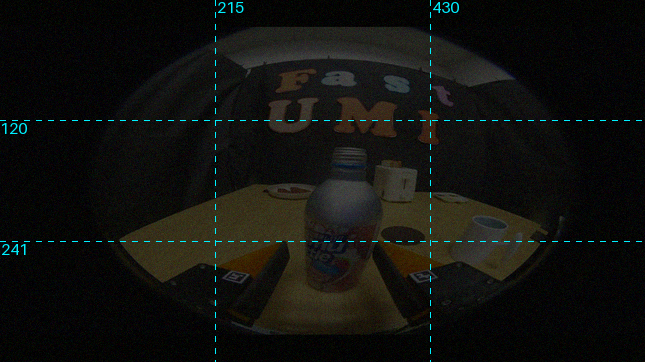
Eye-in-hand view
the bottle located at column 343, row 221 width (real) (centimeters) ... 6.3
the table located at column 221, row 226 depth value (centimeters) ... 30.5
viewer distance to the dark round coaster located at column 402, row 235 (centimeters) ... 29.7
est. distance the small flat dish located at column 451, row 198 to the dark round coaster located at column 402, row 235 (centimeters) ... 44.3
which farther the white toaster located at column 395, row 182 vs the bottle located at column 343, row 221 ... white toaster
